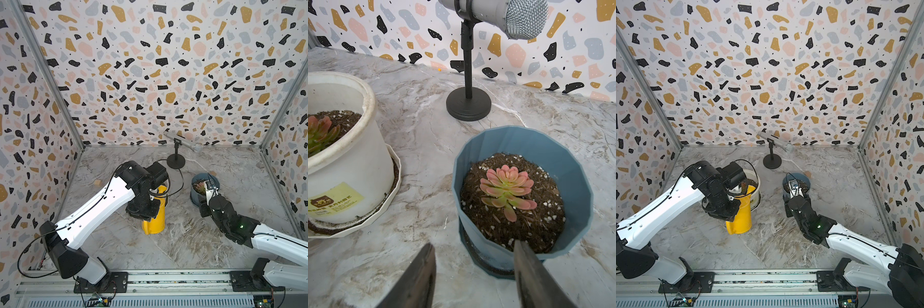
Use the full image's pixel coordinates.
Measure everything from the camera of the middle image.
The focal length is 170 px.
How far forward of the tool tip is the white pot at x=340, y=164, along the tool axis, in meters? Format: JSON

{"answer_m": 0.09}

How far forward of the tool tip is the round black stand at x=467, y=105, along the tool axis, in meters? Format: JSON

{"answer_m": 0.34}

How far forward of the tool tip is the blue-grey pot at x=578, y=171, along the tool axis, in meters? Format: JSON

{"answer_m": 0.09}

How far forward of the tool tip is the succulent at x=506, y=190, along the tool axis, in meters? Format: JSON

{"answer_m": 0.09}

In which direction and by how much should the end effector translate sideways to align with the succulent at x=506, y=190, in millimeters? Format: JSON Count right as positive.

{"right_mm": 32}

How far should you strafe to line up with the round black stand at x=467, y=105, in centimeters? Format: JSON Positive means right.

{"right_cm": -2}

